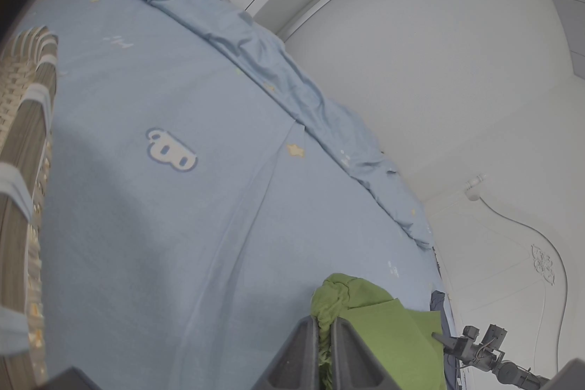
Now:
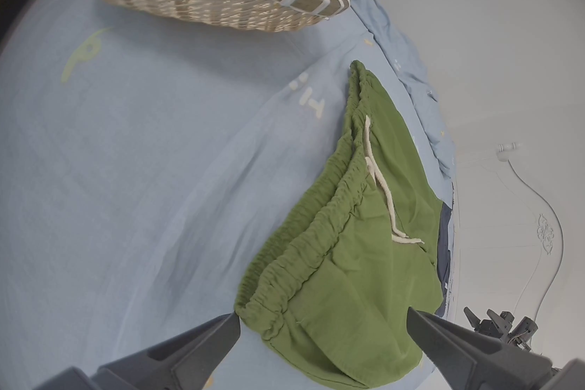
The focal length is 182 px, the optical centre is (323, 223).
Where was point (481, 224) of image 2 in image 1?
[475, 280]
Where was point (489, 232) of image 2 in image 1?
[486, 285]
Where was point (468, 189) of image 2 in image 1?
[448, 243]
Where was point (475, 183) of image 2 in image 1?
[454, 234]
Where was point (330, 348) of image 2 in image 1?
out of view
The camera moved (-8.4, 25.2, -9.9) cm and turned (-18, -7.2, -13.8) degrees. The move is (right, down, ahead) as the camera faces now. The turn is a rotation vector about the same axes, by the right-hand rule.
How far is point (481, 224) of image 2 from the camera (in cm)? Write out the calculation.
Match in image 1: (475, 280)
Lens distortion: too large to triangulate
Depth by eye ≈ 85.6 cm
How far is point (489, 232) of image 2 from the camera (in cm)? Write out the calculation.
Match in image 1: (486, 285)
Lens distortion: too large to triangulate
Depth by eye ≈ 80.4 cm
